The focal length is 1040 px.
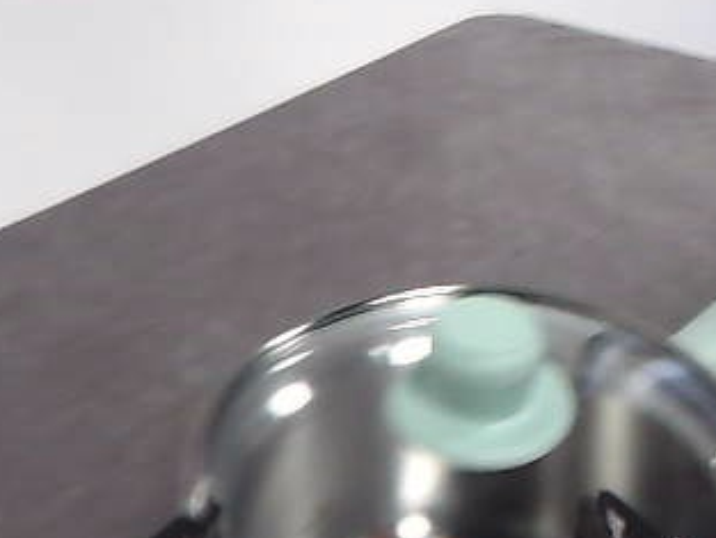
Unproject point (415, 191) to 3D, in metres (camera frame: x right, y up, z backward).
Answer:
(0.040, 0.054, -0.724)

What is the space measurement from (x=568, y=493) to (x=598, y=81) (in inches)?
25.76

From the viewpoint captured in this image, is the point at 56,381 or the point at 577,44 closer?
the point at 56,381

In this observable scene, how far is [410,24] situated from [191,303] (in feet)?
1.452

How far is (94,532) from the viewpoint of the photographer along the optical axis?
468 mm

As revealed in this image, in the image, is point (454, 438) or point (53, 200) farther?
point (53, 200)

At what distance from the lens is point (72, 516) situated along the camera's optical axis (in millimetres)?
477

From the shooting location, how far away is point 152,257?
664 mm

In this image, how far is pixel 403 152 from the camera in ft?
2.550

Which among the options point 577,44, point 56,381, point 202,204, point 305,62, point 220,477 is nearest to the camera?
point 220,477

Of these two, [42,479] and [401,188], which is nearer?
[42,479]

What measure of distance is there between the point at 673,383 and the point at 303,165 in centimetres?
49.3

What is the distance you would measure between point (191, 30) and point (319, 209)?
176 millimetres

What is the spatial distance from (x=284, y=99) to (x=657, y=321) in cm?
40.5

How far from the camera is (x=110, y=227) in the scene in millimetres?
698

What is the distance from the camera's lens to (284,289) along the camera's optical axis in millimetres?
626

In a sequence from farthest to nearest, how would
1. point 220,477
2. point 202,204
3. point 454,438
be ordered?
1. point 202,204
2. point 220,477
3. point 454,438

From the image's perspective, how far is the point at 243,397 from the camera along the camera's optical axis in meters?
0.313

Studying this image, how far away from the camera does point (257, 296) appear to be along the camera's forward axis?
0.620m

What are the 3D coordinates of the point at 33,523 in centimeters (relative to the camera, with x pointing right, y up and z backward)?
(-14.6, -11.5, -47.5)

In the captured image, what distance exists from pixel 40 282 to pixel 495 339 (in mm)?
442

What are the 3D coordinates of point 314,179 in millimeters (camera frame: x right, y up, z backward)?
(-31, 64, -743)

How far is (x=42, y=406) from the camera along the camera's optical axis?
0.544 meters
